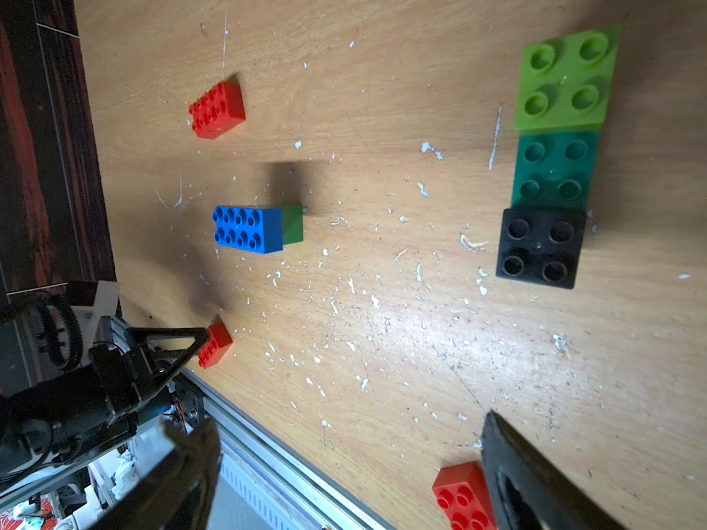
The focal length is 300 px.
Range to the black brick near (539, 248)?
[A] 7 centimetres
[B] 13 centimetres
[B]

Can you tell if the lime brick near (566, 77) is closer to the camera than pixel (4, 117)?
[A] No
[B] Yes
[B]

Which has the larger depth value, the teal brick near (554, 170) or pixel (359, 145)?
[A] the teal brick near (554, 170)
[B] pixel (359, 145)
[B]

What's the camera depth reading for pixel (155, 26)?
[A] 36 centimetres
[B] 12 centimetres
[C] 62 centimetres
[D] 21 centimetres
[A]

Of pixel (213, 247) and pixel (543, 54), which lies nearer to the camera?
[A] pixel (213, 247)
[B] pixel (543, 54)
[B]

